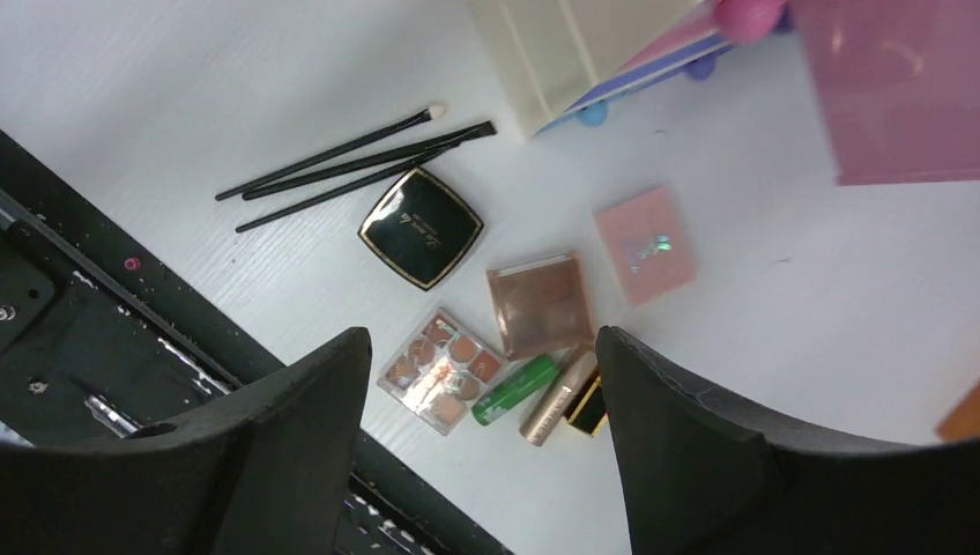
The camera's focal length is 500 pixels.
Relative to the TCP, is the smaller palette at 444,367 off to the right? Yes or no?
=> no
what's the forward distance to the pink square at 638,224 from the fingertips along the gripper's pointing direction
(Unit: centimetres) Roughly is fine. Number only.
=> 17
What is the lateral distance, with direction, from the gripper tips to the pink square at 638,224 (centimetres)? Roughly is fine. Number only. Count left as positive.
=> -11
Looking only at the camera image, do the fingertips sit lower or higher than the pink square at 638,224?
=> lower
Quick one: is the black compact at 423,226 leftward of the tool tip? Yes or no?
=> yes
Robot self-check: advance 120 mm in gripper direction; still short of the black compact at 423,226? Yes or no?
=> yes
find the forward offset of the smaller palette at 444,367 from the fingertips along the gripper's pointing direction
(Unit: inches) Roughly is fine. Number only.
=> 4
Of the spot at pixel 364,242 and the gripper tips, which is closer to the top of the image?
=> the spot at pixel 364,242
